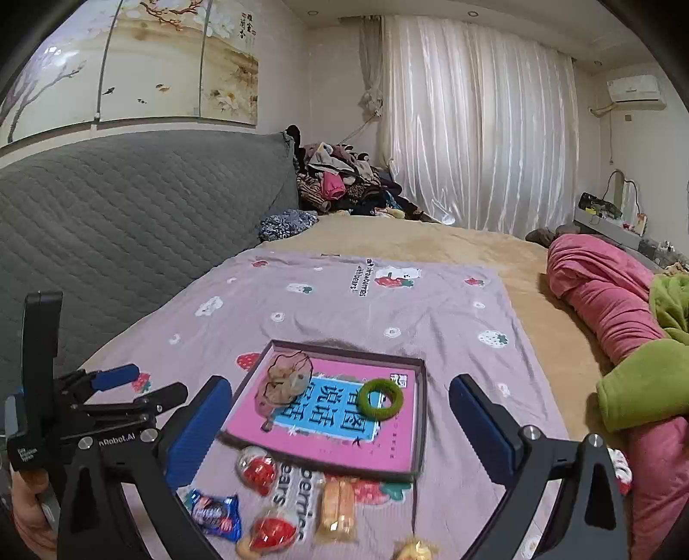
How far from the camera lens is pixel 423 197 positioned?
7.376ft

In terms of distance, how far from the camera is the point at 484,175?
2.077 metres

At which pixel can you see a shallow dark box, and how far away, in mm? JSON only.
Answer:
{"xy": [423, 400], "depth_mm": 399}

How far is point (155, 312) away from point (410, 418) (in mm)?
712

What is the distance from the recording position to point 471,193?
85.49 inches

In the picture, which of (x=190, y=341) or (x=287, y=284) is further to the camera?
(x=287, y=284)

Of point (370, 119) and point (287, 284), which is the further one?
point (370, 119)

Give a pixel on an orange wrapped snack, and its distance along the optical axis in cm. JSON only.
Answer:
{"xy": [337, 508], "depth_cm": 24.2}

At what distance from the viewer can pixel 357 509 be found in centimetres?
25.9

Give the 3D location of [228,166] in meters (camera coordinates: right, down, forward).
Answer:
(-0.534, -0.637, 1.046)

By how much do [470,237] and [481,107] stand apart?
168.0 centimetres

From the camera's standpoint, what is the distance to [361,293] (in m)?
0.732

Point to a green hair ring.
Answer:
[380,398]

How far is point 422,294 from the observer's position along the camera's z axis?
0.724 metres

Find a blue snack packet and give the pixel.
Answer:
(212, 513)

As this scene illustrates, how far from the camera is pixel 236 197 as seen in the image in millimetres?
1099

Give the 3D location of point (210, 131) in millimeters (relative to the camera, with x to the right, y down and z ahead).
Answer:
(-662, -857, 1007)

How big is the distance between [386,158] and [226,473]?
8.572 feet

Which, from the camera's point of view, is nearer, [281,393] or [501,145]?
[281,393]

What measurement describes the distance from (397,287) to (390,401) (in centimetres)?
41.0

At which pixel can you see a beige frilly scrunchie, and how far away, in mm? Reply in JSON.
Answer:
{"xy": [284, 379], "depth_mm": 420}

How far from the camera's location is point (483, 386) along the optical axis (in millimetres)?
423
